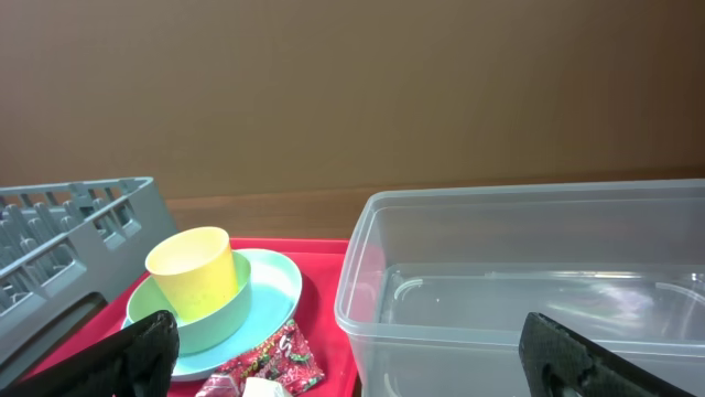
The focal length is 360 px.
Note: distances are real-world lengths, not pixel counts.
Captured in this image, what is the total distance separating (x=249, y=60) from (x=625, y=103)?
57.8 centimetres

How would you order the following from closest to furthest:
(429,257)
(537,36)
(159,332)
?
1. (159,332)
2. (429,257)
3. (537,36)

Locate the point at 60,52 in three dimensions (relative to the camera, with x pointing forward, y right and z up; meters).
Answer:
(0.620, -0.507, 0.254)

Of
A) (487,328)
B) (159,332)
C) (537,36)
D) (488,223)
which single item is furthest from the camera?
(537,36)

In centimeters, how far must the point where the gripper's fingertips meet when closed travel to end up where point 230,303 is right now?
25.8

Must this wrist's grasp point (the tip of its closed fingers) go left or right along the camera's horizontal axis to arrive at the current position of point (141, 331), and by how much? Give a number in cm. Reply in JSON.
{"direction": "left", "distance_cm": 4.6}

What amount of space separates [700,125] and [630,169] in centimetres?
10.0

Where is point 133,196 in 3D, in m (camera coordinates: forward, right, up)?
(0.461, -0.279, 0.000)

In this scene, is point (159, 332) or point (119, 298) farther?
point (119, 298)

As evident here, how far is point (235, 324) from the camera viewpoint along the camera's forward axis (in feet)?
1.104

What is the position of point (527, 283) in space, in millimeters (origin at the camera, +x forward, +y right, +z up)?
(358, 179, -87)

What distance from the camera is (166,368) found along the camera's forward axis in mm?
90

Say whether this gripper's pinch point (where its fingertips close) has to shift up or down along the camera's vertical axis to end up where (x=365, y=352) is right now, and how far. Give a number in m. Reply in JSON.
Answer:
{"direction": "down", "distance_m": 0.063}

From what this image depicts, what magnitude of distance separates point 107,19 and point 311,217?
470 mm

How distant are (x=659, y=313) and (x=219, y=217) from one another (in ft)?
1.881

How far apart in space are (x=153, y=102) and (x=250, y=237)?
0.326 meters

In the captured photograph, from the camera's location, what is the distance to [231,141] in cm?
64.7

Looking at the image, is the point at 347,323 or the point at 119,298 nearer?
the point at 347,323

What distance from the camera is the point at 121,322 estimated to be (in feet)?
1.264

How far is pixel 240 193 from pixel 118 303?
316mm

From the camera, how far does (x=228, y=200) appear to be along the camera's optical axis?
66.8cm

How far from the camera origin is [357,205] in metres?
0.575

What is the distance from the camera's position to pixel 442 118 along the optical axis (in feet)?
1.887

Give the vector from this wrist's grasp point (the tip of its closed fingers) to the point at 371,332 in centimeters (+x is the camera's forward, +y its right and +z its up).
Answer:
(11.5, 1.3, -4.5)

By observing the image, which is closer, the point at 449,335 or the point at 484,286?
the point at 449,335

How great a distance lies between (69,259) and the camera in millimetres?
390

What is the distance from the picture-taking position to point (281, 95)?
59.6 cm
